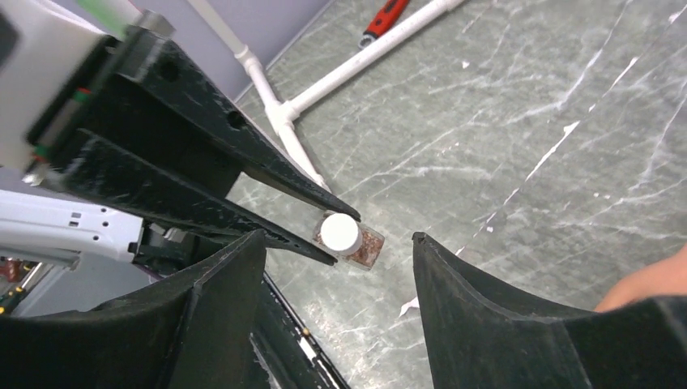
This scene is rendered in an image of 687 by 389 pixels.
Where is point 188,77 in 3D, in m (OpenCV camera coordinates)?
(-0.063, -0.045, 0.136)

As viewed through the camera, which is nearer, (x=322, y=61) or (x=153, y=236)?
(x=153, y=236)

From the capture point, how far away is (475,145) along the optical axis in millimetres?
475

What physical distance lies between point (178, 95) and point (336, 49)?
56.2 cm

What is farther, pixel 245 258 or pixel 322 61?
pixel 322 61

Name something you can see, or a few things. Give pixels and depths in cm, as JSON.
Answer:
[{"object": "cap", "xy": [339, 232], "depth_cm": 14.4}]

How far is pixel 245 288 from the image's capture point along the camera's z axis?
4.75 inches

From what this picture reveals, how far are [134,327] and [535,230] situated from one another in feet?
1.414

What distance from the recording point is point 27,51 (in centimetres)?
11.3

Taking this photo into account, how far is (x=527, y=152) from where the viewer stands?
1.463 ft

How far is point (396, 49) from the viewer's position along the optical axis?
0.594 meters

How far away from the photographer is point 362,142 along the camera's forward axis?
548mm

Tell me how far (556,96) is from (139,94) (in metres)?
0.487

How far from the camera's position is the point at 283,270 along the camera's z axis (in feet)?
1.689

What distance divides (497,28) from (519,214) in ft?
0.982

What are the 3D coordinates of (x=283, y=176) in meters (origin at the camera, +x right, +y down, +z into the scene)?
(-0.031, -0.008, 0.167)

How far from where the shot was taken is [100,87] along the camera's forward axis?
12.5 cm

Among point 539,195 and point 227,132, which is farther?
point 539,195
